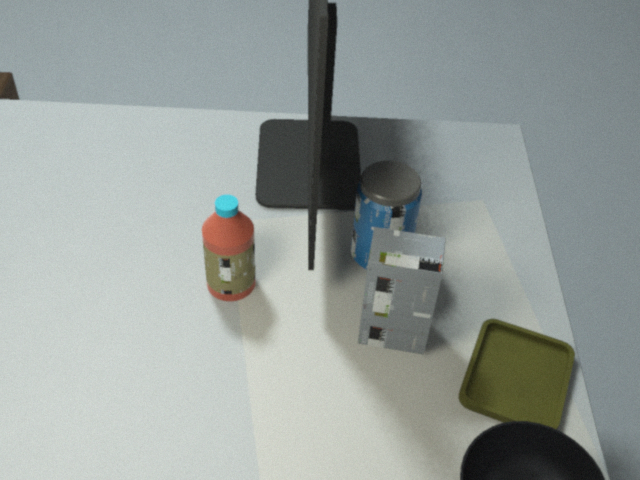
A gripper closing on the box needs an opening of about 0.087 m.
The Euclidean distance from the tray at (517,375) to the box at (401,289) measures 0.206 m.
